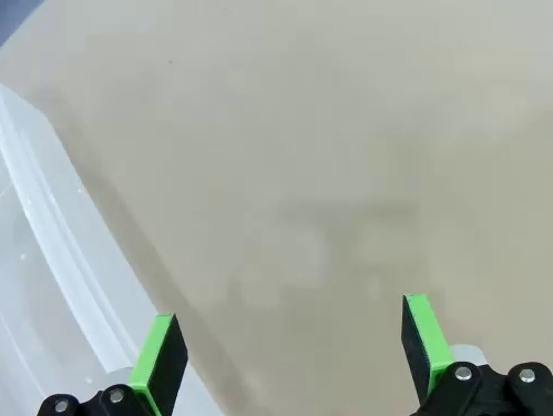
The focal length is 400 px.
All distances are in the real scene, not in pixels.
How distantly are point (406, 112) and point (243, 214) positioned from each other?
12.4 centimetres

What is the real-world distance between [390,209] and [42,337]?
280 millimetres

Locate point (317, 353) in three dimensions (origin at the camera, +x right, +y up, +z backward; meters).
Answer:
(0.025, -0.091, -0.238)

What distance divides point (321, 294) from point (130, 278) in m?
0.12

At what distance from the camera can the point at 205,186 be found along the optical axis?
261 mm

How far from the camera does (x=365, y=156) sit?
24.5cm

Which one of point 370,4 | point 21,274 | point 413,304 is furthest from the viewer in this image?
point 21,274

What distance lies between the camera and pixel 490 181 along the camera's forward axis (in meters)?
0.23

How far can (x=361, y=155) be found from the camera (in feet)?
0.81

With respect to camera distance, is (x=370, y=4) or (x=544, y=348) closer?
(x=544, y=348)

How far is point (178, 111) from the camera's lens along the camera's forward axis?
27.1 cm

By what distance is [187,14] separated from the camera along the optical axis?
27.9 centimetres

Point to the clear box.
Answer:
(36,183)

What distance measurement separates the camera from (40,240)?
0.545 feet

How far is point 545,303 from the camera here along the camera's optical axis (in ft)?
0.70

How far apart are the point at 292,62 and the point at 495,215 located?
16.8 centimetres

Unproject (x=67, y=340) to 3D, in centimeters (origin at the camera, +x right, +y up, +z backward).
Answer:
(-16.2, -10.1, -26.8)

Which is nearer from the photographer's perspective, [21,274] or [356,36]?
[356,36]
